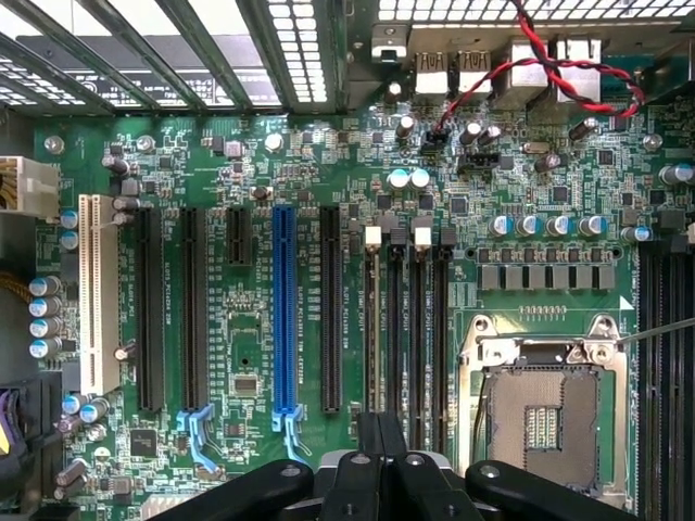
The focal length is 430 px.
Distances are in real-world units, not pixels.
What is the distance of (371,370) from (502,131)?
0.405ft

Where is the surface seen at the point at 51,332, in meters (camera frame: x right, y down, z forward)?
(-0.132, 0.030, 0.189)

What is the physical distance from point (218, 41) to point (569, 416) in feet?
0.766

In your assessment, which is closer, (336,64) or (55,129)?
(336,64)

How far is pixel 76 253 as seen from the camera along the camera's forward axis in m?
0.190

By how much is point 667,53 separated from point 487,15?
85mm

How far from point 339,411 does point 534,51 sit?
0.159 meters

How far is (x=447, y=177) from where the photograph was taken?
7.62 inches

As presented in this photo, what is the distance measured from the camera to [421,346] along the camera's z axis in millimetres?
193

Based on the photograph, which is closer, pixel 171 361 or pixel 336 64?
pixel 336 64

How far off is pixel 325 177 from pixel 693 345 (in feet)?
0.597

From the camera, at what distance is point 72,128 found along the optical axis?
0.634 ft

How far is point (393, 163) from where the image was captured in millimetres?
194

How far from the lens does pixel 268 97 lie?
0.592ft

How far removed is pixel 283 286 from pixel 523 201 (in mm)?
115

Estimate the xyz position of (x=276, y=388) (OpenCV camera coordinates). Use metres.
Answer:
(-0.031, 0.054, 0.188)

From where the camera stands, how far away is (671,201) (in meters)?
0.192

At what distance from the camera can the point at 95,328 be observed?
0.181 metres

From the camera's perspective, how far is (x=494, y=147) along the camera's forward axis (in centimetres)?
19.3

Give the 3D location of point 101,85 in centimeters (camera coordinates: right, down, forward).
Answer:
(-11.3, -8.3, 19.5)
